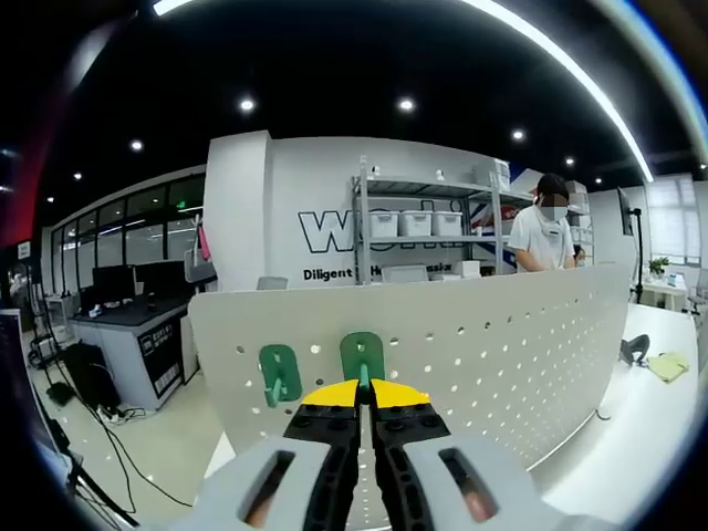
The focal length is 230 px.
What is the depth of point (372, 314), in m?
0.145
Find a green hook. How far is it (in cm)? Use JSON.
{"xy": [362, 356], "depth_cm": 12.7}
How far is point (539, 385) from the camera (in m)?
0.184
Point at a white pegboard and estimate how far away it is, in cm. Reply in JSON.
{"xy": [498, 343], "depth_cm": 16.5}
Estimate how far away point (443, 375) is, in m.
0.158
